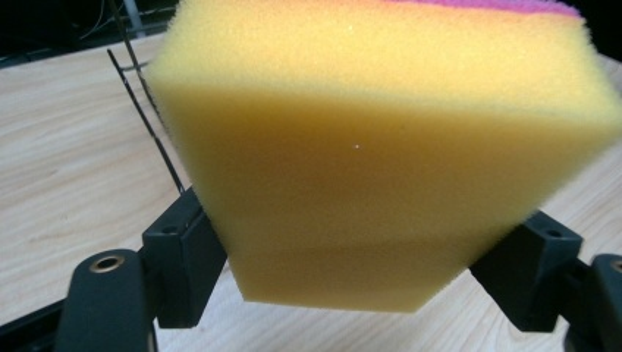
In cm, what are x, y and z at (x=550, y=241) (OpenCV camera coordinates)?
(4.8, 1.3, 6.3)

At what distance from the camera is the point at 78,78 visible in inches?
12.82

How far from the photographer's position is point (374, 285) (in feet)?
0.285

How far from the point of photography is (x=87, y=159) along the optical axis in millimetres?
258

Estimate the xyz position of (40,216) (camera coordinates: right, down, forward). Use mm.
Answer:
(-190, 28, 222)

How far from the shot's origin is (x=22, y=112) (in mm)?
288

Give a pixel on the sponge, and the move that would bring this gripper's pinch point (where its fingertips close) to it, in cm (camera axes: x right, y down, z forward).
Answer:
(374, 154), offset (-0.1, -1.0, -7.0)

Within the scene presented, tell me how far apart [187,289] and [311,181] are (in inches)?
1.57

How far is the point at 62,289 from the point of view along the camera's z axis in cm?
19.2

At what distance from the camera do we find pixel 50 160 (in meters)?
0.255

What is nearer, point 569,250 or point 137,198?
point 569,250

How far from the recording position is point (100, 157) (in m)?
0.260

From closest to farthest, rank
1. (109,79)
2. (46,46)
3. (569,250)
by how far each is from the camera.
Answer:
(569,250), (109,79), (46,46)

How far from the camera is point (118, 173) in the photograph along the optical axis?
0.823 feet

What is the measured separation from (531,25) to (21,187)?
0.315 meters

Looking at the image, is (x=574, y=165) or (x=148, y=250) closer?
(x=574, y=165)

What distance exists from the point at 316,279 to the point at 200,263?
3.2 cm

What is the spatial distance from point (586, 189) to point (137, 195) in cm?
37.1
